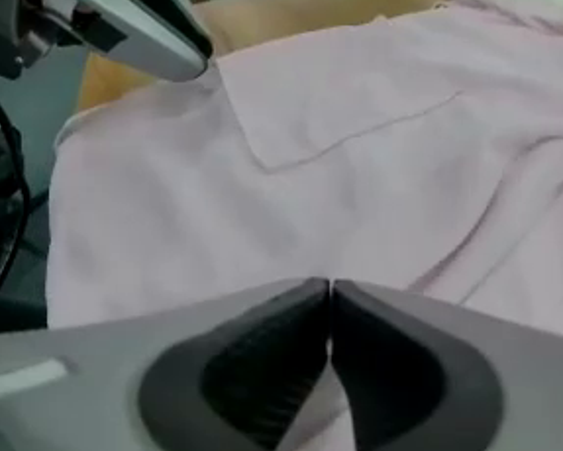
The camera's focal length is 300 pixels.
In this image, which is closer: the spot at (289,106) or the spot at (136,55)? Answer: the spot at (136,55)
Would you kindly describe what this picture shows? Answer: A gripper with dark fingertips is seen from its own camera above a pale, pinkish-white piece of fabric with folds, with part of another grey and black device at the upper left.
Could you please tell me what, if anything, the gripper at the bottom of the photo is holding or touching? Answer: Nothing clearly visible
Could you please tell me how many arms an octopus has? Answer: An octopus has eight arms.
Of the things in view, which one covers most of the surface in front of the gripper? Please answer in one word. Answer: Fabric
